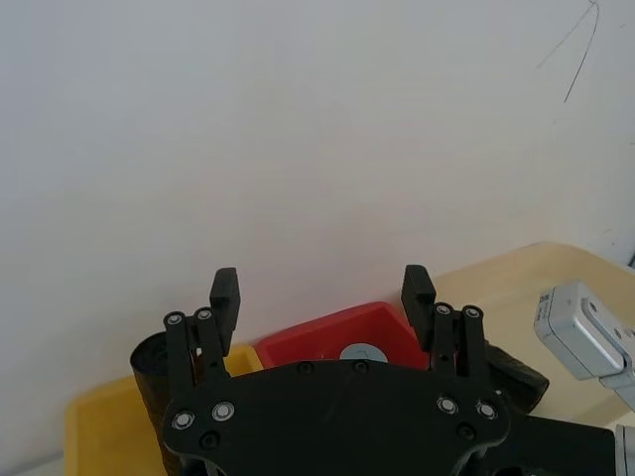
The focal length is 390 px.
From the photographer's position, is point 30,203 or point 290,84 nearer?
point 30,203

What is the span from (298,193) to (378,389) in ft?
0.926

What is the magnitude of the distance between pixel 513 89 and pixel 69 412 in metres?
0.566

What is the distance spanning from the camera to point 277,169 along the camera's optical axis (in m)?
0.352

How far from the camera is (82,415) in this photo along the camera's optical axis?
0.365 meters

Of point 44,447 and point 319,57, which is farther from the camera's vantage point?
point 44,447

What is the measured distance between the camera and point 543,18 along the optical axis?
0.399m

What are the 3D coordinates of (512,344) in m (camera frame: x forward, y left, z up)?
(0.579, -0.293, -0.157)

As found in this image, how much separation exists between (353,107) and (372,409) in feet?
1.003

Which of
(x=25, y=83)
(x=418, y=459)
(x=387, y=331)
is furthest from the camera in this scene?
(x=387, y=331)

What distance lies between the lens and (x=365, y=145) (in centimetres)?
38.7

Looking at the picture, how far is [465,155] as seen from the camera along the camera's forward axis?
0.461 meters

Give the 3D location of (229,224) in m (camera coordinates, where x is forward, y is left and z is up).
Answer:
(0.353, 0.078, 0.014)

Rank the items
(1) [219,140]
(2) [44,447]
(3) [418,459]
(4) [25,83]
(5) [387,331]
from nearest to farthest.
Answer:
(3) [418,459] → (4) [25,83] → (1) [219,140] → (2) [44,447] → (5) [387,331]

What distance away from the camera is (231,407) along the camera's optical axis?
104 millimetres

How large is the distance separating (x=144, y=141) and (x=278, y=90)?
0.112 meters

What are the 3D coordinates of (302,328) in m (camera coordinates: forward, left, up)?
(0.455, 0.017, -0.104)

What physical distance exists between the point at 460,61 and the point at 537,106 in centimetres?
15.2

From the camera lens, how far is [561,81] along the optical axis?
465mm

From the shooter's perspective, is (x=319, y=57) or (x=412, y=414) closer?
(x=412, y=414)

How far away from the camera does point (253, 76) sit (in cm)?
30.3

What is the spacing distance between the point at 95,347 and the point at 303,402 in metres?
0.315

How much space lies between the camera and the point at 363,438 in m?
0.096
